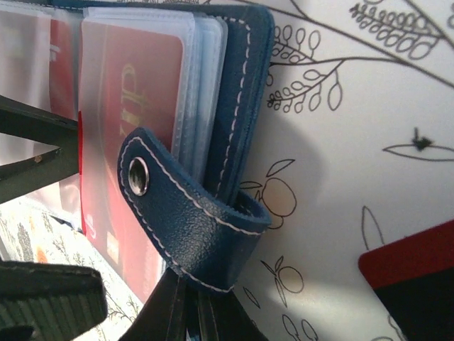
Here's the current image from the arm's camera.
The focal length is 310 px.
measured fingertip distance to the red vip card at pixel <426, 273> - 6.1 centimetres
